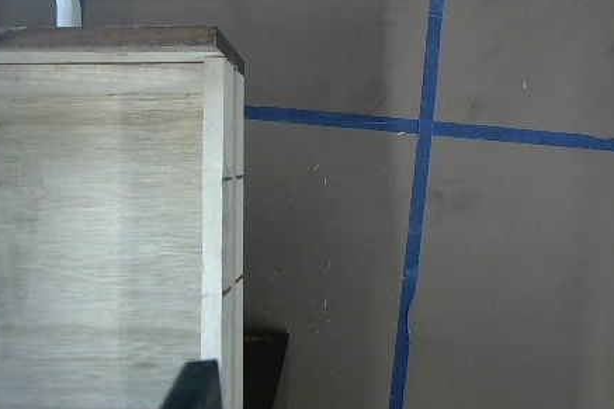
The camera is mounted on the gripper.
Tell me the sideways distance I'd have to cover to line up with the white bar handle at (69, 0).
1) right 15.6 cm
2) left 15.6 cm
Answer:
2
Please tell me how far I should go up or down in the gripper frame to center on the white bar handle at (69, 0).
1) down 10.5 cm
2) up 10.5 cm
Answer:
2
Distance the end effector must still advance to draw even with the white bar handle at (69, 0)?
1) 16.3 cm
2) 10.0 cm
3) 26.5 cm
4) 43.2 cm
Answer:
1
